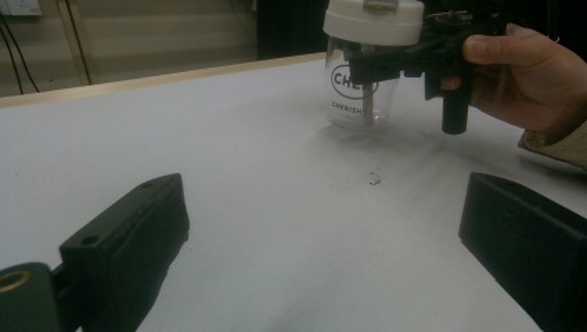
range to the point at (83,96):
36 centimeters
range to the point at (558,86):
24 centimeters
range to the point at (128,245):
6 centimeters
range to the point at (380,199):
24 centimeters
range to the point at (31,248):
17 centimeters
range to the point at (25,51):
113 centimeters
